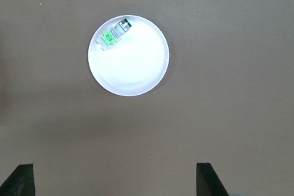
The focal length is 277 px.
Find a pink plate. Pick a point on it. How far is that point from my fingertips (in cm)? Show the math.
Where the fingertips would meet: pixel (115, 167), depth ~ 16.4 cm
Pink plate: pixel (139, 70), depth ~ 64.4 cm
Forward = object depth - fingertip depth = 64.4 - 16.4 = 48.0 cm
Right of the fingertips ~ 2.4 cm
Down from the fingertips ~ -5.3 cm
Straight-line distance = sqrt(forward**2 + right**2 + down**2) = sqrt(48.0**2 + 2.4**2 + (-5.3)**2) = 48.4 cm
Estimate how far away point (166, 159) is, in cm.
66.7
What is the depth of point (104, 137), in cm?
66.5
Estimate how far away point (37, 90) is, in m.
0.658
